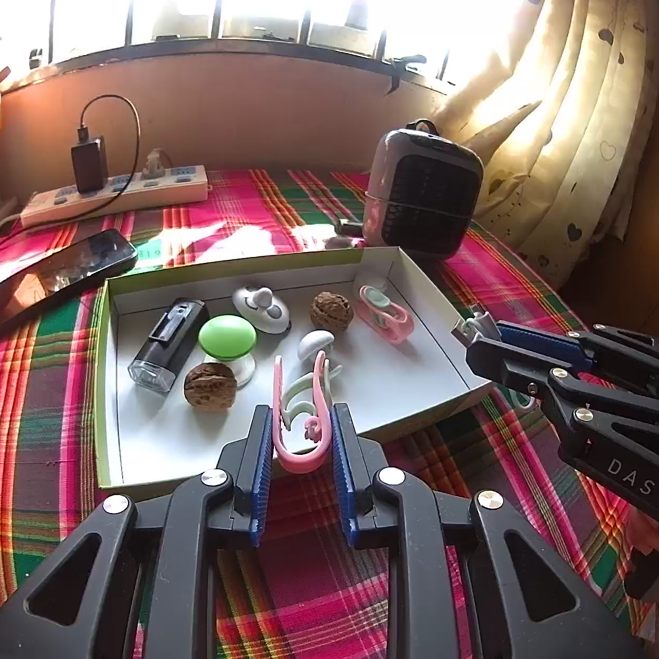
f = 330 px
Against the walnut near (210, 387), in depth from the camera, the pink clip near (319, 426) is closer.
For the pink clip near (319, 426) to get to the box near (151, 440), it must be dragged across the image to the left.
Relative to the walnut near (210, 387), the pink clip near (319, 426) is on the right in the image.
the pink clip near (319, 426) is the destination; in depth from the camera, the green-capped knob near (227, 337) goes closer
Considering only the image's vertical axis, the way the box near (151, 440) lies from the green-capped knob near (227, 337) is down.
